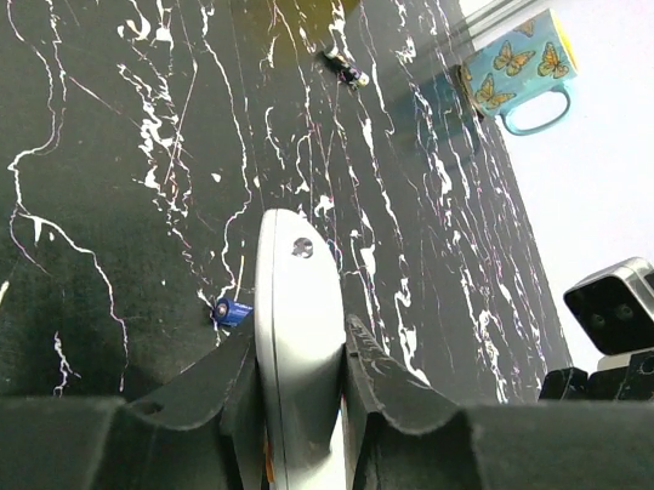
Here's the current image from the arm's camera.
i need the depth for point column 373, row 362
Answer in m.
0.103
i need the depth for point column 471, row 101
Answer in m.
0.614
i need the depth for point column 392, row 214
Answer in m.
0.353
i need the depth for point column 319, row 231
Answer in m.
0.276
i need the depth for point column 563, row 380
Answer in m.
0.245
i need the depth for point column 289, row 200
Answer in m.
0.264
